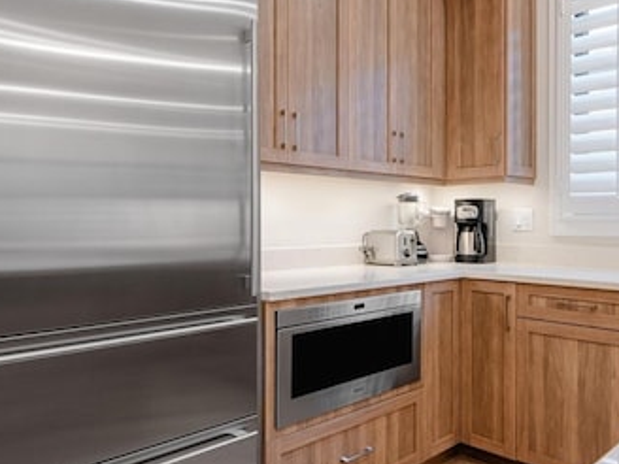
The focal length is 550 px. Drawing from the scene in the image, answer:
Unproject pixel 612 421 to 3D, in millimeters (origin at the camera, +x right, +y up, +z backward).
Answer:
(1240, -773, -2168)

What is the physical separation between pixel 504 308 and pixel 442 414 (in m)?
0.59

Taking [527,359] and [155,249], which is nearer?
[155,249]

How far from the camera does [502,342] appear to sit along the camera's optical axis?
99.6 inches

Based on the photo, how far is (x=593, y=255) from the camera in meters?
2.72

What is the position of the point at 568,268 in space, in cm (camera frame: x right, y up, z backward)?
(134, -19, -273)

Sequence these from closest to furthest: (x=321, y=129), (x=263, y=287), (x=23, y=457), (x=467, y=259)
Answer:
1. (x=23, y=457)
2. (x=263, y=287)
3. (x=321, y=129)
4. (x=467, y=259)

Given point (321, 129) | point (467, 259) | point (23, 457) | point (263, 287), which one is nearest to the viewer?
point (23, 457)

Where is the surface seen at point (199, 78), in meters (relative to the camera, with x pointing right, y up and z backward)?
(-0.33, 0.47, -1.70)

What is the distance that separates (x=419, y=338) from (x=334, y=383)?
521 millimetres

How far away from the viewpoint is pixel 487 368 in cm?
259

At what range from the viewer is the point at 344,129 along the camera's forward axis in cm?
251

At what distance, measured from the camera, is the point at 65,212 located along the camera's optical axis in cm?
148

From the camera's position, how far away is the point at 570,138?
281 cm

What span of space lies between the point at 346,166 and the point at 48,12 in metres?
1.38

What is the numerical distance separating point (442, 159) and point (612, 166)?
0.87 metres

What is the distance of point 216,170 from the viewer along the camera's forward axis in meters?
1.74

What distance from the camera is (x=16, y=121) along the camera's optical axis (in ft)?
4.60

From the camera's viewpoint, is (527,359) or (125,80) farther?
(527,359)

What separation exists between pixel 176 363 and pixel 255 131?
0.76 metres

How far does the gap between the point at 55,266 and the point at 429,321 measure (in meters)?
1.62

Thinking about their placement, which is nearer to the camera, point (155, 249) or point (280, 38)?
point (155, 249)

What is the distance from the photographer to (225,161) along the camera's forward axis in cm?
176
